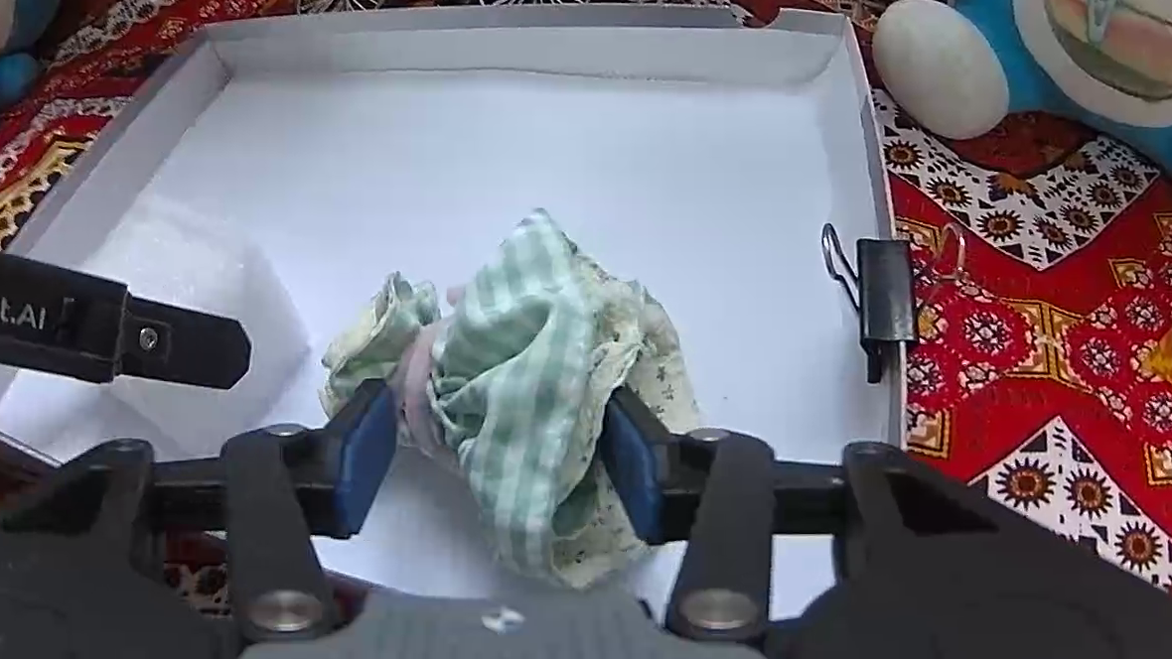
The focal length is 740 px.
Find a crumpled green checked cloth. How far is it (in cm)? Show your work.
Position in the image: (543, 372)
Opposite edges: (463, 478), (632, 281)
Size in the image = √((632 - 463)² + (478 - 281)²) = 260 px
True size ≈ 5.2 cm
Depth = focal length × true size / size in the image = 740 × 5.2 / 260 = 14.8 cm
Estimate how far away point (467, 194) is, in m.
0.27
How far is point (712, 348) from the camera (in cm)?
20.3
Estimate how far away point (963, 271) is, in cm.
20.3
